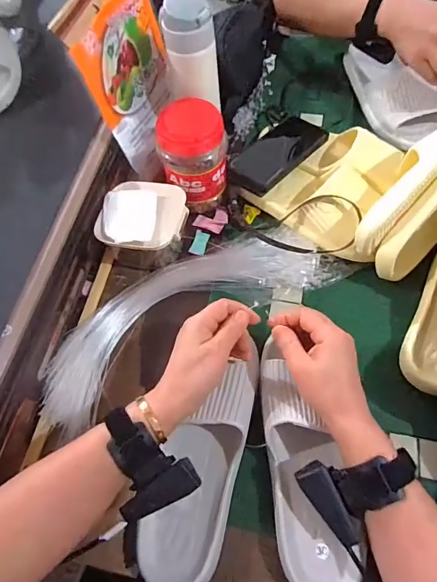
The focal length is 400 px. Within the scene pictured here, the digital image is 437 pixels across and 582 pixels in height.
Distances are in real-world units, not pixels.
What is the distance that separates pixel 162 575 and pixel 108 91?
1.772 ft

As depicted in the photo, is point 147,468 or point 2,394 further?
point 2,394

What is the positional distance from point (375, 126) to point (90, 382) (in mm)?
587

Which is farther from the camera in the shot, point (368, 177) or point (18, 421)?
point (368, 177)

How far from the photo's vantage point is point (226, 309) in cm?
39.9

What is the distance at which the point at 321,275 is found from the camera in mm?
524

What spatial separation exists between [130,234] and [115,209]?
50mm

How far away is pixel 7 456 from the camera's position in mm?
415

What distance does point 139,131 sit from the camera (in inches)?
22.22

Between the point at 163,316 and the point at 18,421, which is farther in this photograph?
the point at 163,316

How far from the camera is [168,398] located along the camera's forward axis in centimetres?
36.1

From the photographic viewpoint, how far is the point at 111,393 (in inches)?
18.63

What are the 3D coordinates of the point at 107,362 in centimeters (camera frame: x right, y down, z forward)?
(-13.8, 8.9, 48.9)

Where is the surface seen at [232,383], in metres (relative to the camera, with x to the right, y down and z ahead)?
(0.015, 0.099, 0.424)

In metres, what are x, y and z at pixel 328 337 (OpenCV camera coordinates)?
(0.105, 0.044, 0.377)

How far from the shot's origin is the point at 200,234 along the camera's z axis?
576mm

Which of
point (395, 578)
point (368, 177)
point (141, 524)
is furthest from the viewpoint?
point (368, 177)

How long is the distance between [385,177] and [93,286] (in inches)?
16.91

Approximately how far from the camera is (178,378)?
36.7cm

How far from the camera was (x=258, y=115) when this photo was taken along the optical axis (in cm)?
66.7

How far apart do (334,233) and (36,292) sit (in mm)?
378

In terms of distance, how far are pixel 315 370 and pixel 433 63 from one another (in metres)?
0.479

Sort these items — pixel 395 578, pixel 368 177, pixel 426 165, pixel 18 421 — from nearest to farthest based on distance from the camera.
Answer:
1. pixel 395 578
2. pixel 18 421
3. pixel 426 165
4. pixel 368 177
